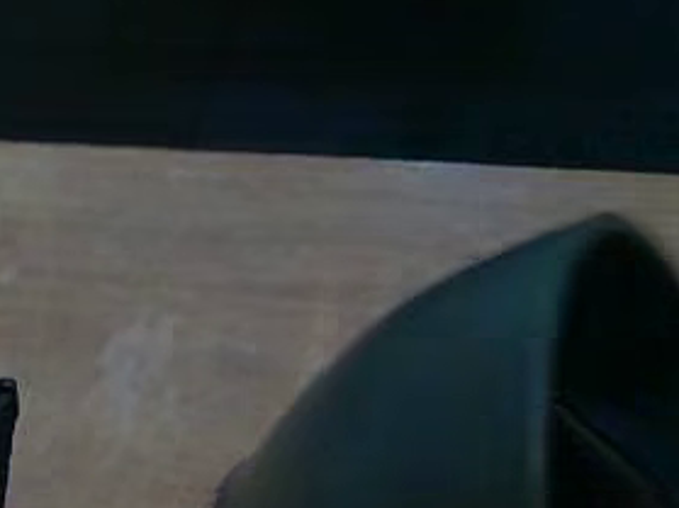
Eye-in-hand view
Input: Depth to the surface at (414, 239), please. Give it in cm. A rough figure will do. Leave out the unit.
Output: 24
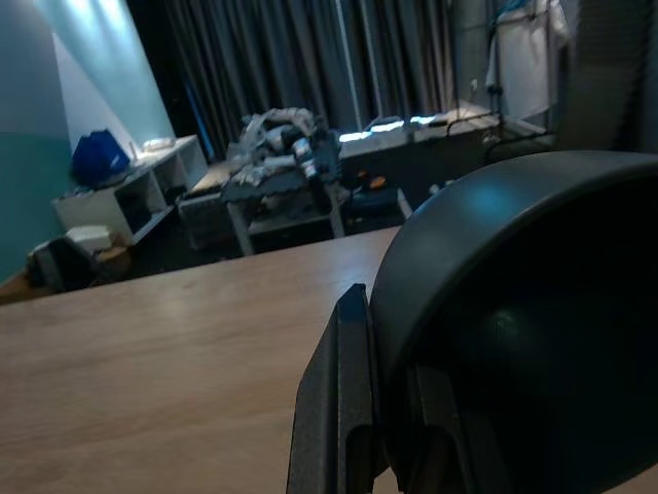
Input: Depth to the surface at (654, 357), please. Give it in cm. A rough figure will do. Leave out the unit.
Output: 11
